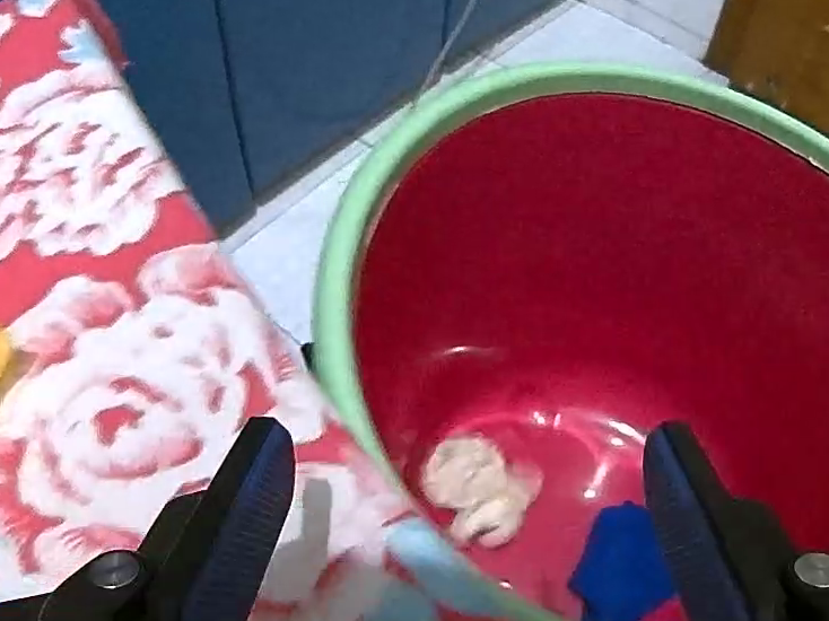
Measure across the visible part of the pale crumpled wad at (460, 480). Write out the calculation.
Physical size ≈ 6.9 cm
Edges: (426, 457), (520, 523)
Apparent size = √((520 − 426)² + (523 − 457)²) = 115 px
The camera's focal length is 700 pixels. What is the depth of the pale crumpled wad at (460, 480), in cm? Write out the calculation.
Depth = focal length × physical size ÷ apparent size = 700 × 6.9 ÷ 115 = 42.0 cm
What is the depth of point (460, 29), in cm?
103.6
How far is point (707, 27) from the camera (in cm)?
118.4
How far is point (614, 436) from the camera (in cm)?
42.5
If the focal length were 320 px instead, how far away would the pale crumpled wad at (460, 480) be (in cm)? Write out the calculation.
Depth = focal length × physical size ÷ apparent size = 320 × 6.9 ÷ 115 = 19.2 cm
